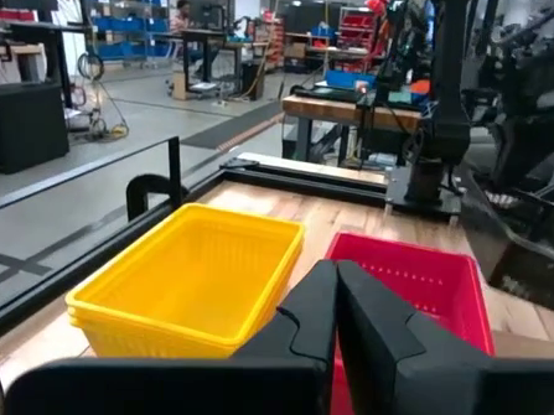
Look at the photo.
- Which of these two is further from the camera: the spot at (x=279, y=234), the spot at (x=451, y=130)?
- the spot at (x=451, y=130)
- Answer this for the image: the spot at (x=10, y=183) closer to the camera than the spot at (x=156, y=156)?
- yes
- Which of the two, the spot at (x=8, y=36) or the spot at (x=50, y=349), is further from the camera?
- the spot at (x=8, y=36)
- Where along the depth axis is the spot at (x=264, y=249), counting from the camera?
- 36.2 cm
